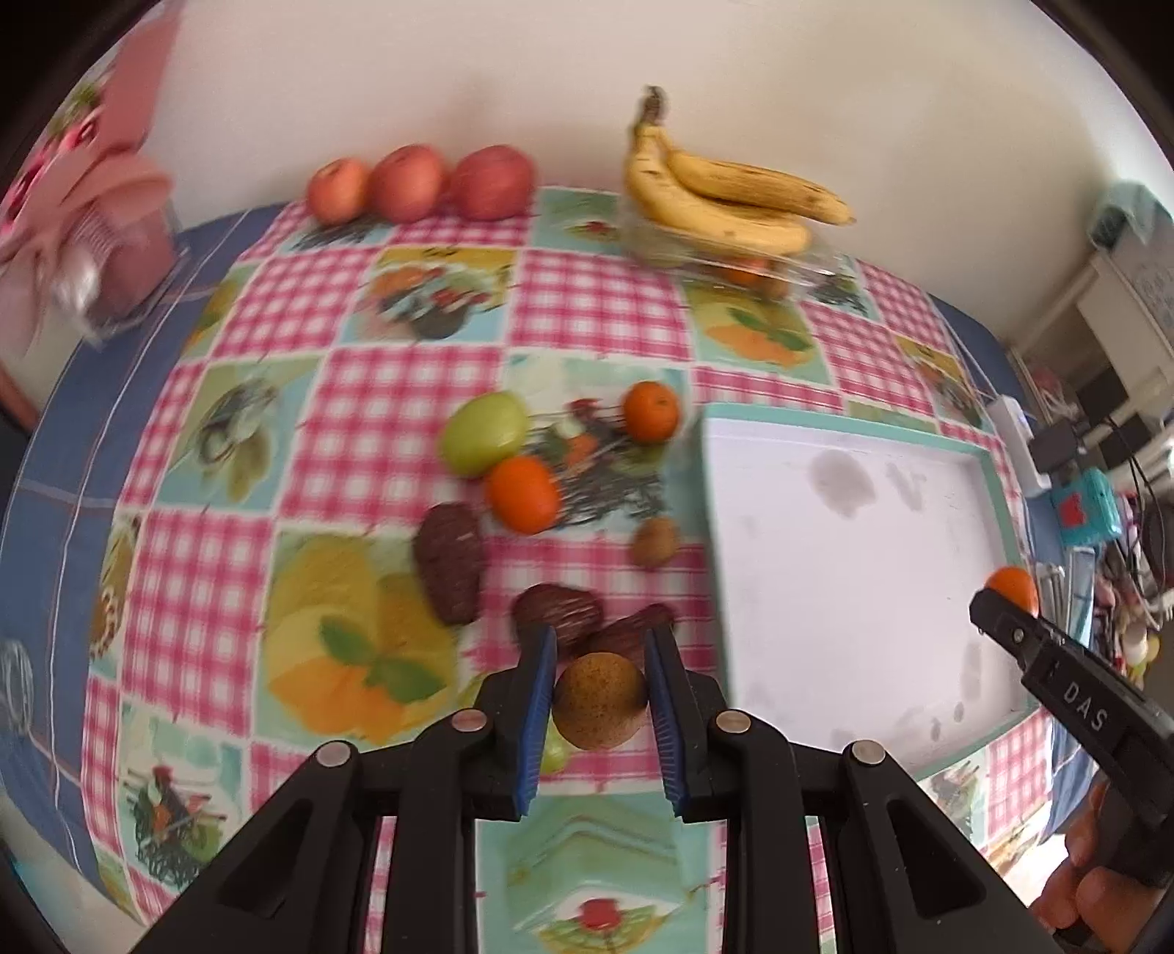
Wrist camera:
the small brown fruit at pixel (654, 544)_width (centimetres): 2.4
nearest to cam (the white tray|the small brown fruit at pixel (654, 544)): small brown fruit
